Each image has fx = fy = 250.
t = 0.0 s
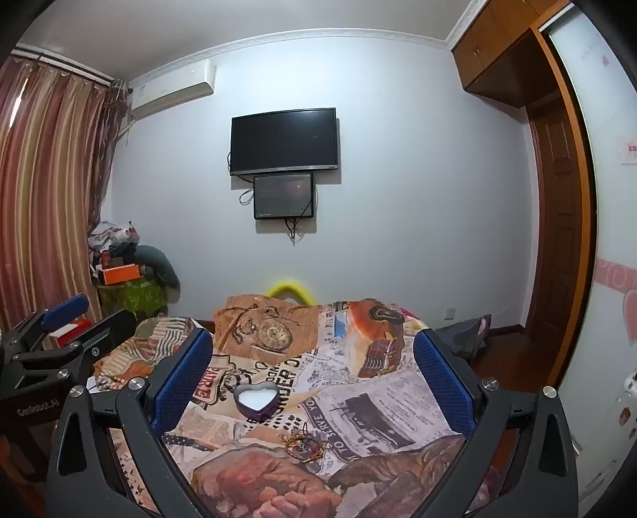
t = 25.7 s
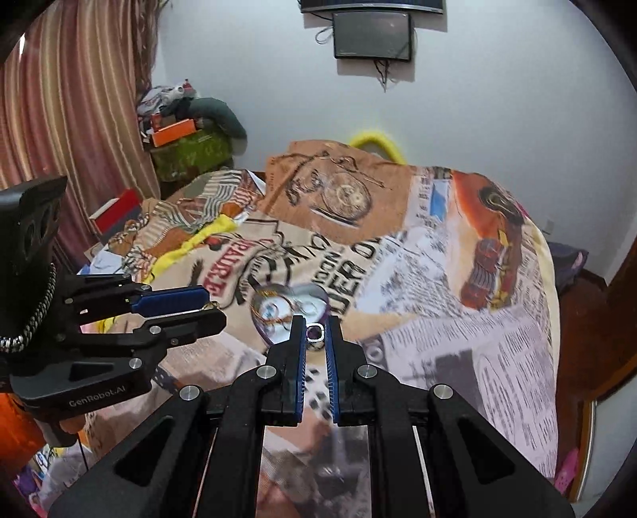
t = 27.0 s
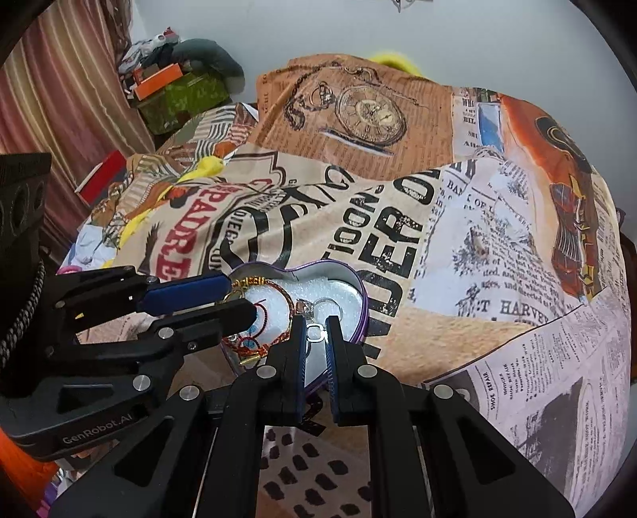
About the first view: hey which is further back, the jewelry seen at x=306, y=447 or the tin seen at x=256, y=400 The tin
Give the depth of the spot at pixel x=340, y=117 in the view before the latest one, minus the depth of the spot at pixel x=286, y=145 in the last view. 2.8 feet
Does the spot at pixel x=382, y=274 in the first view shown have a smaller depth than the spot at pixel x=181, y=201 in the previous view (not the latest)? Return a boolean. False
